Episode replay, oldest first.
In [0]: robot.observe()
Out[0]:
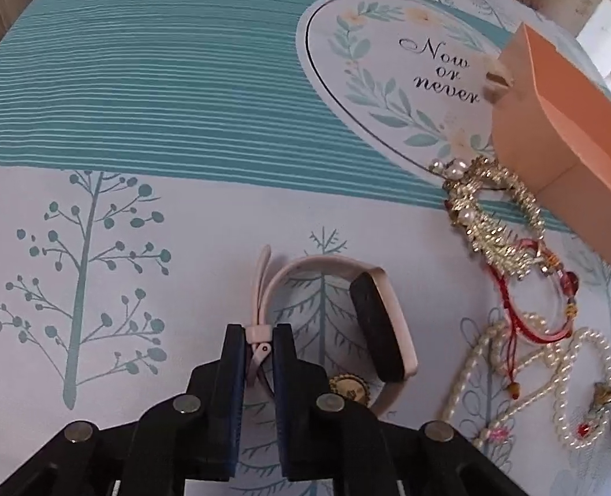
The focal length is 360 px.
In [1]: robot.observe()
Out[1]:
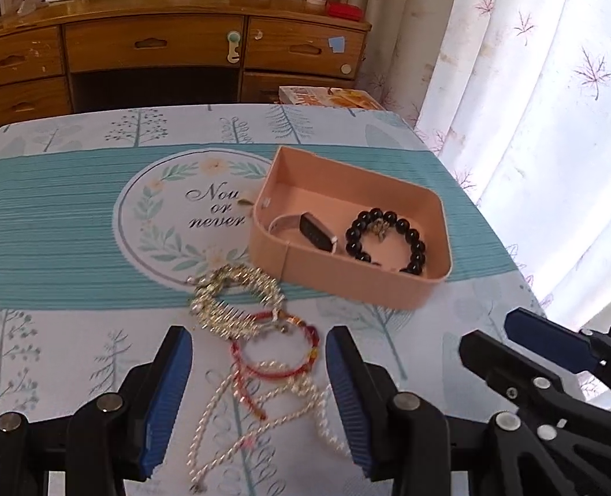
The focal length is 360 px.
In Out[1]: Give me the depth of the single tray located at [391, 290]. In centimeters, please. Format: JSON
{"result_cm": 28.4}
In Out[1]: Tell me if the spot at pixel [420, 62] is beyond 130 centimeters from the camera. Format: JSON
{"result": false}
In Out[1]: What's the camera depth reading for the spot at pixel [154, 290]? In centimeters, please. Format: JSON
{"result_cm": 26.6}
